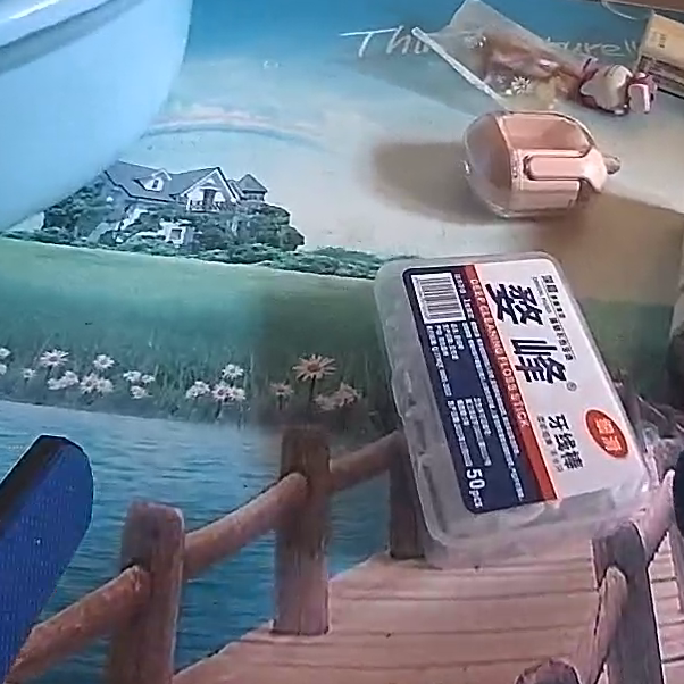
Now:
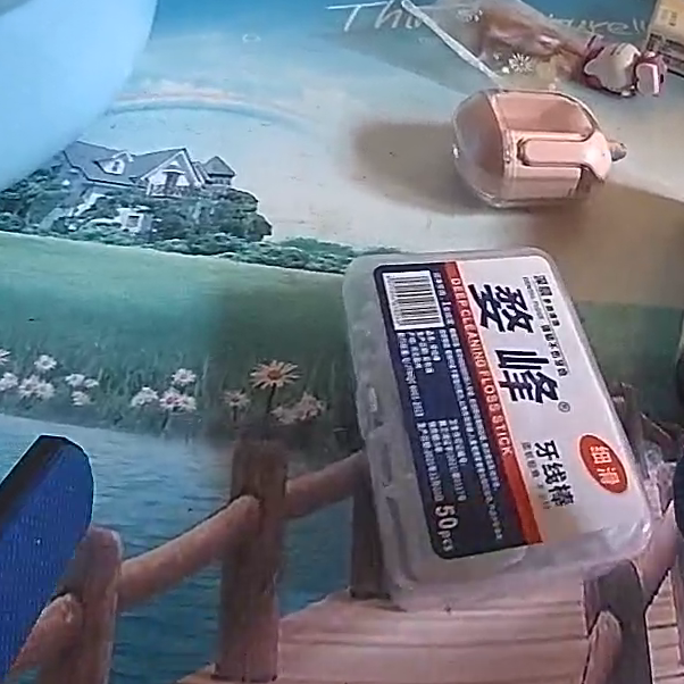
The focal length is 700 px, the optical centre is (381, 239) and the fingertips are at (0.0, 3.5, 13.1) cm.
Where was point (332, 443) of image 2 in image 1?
[368, 426]
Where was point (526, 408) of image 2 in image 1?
[539, 388]
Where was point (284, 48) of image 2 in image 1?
[303, 73]
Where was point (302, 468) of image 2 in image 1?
[342, 449]
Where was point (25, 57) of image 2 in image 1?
[73, 90]
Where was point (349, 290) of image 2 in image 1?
[379, 291]
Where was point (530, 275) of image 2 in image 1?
[538, 275]
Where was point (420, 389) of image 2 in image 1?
[448, 373]
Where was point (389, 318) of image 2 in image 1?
[418, 313]
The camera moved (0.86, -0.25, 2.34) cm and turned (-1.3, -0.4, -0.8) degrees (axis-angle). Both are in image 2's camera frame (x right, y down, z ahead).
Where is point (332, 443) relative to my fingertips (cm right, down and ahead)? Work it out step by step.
Same point in image 1: (368, 426)
Lens distortion: small
With the camera's turn undone = (368, 426) rotated by (1.3, 0.4, 0.8) degrees = (370, 409)
Shift in x = 370 - 332 = 38 px
Pixels from centre = 370 - 381 = -11 px
Depth = (focal length * move right - pixels from centre * move ahead) / shift = (700 * 0.86 - (-11) * 2.34) / 38 = (602 - (-25.74)) / 38 = 627.74 / 38 = 16.5 cm
Right of the camera ≈ -1.2 cm
Down from the camera ≈ 5.0 cm
Offset = (right, down, depth) - fingertips = (-1.2, 5.0, 16.5) - (0.0, 3.5, 13.1) = (-1.2, 1.5, 3.4) cm
Is that point where the fingertips would close? no
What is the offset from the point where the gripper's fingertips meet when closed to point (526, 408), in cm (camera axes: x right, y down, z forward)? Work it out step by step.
Same point in image 1: (539, 388)
Lens distortion: small
With the camera's turn undone = (539, 388) rotated by (1.3, 0.4, 0.8) degrees = (541, 374)
Shift in y = 374 - 408 = -34 px
Pixels from centre = 374 - 239 = 135 px
Depth = (focal length * move down - pixels from centre * move ahead) / shift = (700 * (-0.25) - 135 * 2.34) / (-34) = (-175 - 315.9) / (-34) = -490.9 / (-34) = 14.4 cm
Right of the camera ≈ 3.1 cm
Down from the camera ≈ 3.6 cm
Offset = (right, down, depth) - fingertips = (3.1, 3.6, 14.4) - (0.0, 3.5, 13.1) = (3.1, 0.1, 1.3) cm
Is that point where the fingertips would close? maybe
